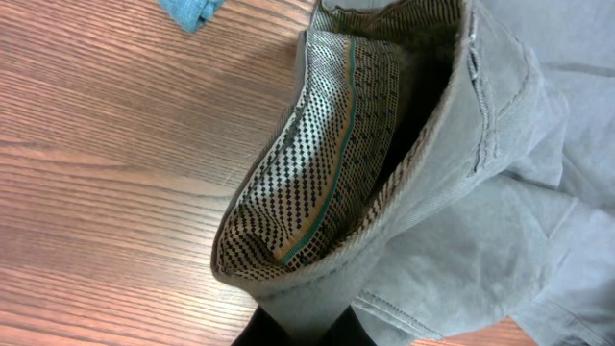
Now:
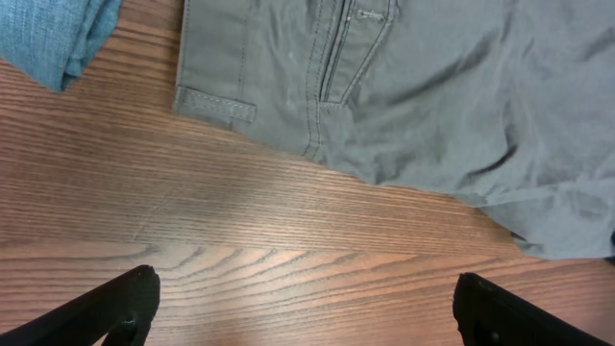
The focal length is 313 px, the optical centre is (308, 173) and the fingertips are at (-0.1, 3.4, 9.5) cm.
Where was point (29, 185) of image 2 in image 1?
[150, 118]
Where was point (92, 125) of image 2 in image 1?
[208, 70]
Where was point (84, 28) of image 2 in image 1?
out of view
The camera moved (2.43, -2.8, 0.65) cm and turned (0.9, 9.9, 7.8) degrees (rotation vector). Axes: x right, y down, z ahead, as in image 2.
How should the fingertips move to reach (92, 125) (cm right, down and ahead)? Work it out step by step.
Same point in image 1: (208, 70)
Lens distortion: small
Corrected for the turn = (208, 70) rotated by (-0.9, -9.9, -7.8) degrees = (131, 87)
Disparity in x = 131 - 92 = 39 px
Pixels from centre = 131 - 308 = -177 px
Depth = (focal length × move right - pixels from centre × move ahead) / disparity = (313 × 2.43 - (-177) × 0.65) / 39 = (760.59 - (-115.05)) / 39 = 875.64 / 39 = 22.5 cm
Right of the camera ≈ -15.7 cm
Down from the camera ≈ -3.5 cm
Offset = (right, down, depth) - fingertips = (-15.7, -3.5, 22.5) - (-0.1, 3.4, 9.5) = (-15.6, -6.9, 13.0) cm
Between the fingers? no
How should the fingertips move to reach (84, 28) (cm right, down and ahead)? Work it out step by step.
Same point in image 1: out of view, so can't triangulate
Depth by eye ≈ 16.5 cm
Right of the camera ≈ -12.0 cm
Down from the camera ≈ -7.8 cm
Offset = (right, down, depth) - fingertips = (-12.0, -7.8, 16.5) - (-0.1, 3.4, 9.5) = (-11.9, -11.2, 7.0) cm
Between the fingers? no
